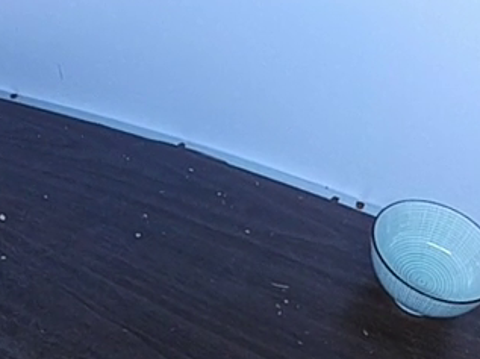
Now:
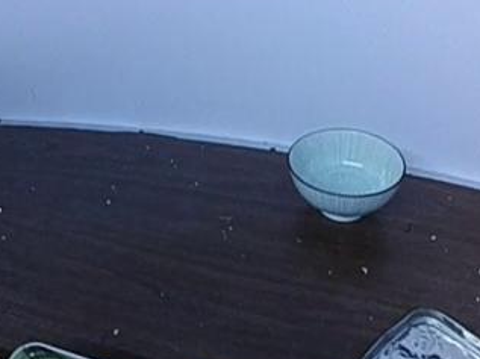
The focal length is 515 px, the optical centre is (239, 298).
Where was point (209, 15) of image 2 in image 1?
[299, 29]
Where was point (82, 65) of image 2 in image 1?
[127, 54]
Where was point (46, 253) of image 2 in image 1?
[54, 292]
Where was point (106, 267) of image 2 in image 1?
[129, 328]
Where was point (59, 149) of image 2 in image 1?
[83, 149]
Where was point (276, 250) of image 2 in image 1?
[338, 342]
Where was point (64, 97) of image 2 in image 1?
[97, 86]
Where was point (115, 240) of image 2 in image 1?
[143, 291]
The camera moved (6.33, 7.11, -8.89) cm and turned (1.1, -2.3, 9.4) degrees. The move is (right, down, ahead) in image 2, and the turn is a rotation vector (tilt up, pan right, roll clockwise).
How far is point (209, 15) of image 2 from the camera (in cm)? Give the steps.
Same point in image 1: (299, 29)
Lens distortion: too large to triangulate
Depth: about 50.7 cm
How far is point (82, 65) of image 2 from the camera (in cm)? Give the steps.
Same point in image 1: (127, 54)
Lens distortion: too large to triangulate
Depth: about 60.6 cm
